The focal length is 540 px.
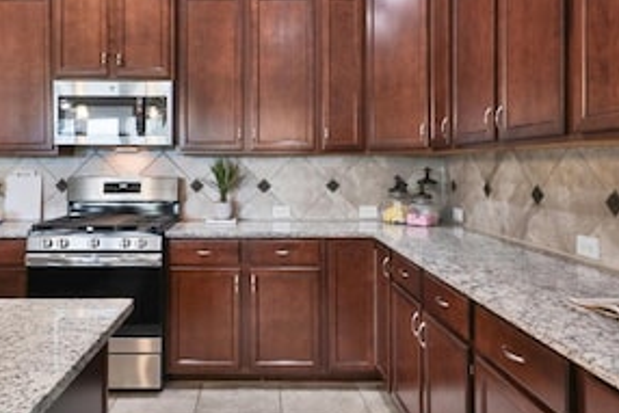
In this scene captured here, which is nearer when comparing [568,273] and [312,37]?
[568,273]

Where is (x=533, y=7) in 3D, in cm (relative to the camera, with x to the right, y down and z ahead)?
(75, -69, 194)

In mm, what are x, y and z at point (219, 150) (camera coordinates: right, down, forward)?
(-612, -372, 3431)

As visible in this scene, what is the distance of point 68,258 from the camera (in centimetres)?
292

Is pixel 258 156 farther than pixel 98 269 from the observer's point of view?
Yes

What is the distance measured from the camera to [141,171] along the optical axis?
3.62 meters

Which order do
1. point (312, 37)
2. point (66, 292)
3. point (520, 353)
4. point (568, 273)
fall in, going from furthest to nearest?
point (312, 37), point (66, 292), point (568, 273), point (520, 353)

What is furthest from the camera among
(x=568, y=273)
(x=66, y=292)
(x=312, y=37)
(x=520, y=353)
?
(x=312, y=37)

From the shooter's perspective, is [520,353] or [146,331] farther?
[146,331]

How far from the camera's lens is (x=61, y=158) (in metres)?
3.55

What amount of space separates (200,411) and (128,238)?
1.03 m

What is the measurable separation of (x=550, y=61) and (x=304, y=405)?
6.99ft

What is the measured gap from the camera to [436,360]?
2.27m

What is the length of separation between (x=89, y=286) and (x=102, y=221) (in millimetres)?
444

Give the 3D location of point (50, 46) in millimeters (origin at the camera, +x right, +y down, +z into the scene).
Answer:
(-1671, -1027, 3181)

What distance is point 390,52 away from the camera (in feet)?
10.9

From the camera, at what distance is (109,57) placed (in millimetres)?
3158

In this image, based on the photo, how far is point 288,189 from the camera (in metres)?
3.78

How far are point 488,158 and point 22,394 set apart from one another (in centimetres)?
289

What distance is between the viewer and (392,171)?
12.7 ft

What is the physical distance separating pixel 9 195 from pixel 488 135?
3.03 meters

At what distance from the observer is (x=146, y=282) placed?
3017 mm

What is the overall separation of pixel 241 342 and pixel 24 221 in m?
1.70
